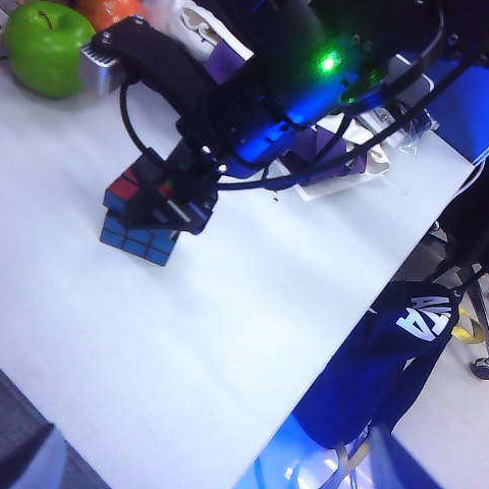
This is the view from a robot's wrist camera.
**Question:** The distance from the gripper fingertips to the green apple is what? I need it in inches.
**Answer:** 16.2 in

